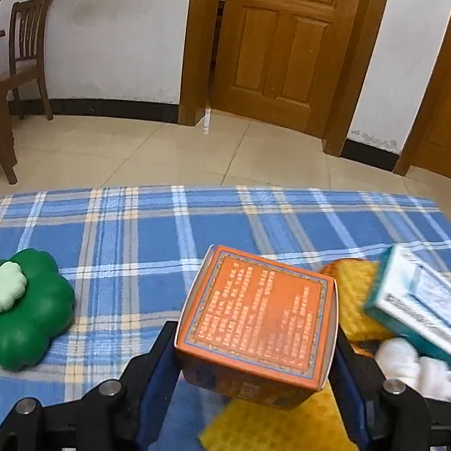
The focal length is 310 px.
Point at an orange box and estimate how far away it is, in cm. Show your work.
Location: (258, 321)
Endpoints: (183, 308), (333, 352)
Apparent span = sqrt((333 - 183)^2 + (352 - 308)^2) = 156 px
True span ≈ 5.1 cm
Depth = focal length * true span / apparent span = 310 * 5.1 / 156 = 10.1 cm
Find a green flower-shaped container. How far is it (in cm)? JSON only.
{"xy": [14, 337], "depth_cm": 14.0}
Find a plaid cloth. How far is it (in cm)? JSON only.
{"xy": [130, 249], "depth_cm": 24.0}
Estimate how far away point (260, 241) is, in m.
0.271
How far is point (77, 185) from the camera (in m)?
1.181
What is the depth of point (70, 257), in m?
0.221
